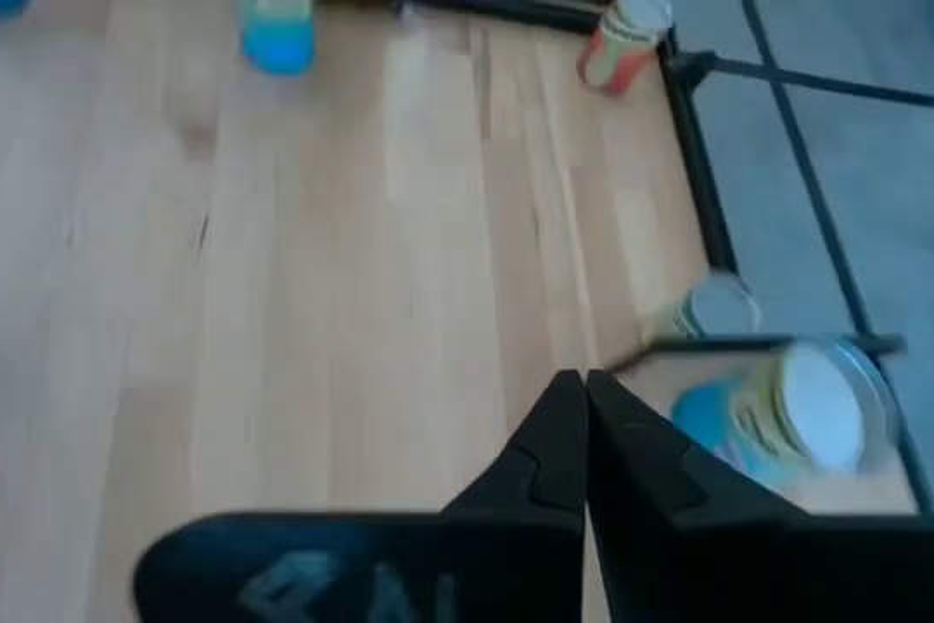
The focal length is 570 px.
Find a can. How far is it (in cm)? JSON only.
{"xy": [794, 417], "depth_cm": 25.9}
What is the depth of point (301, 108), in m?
0.514
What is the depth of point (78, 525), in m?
0.356
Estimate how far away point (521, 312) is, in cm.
50.8
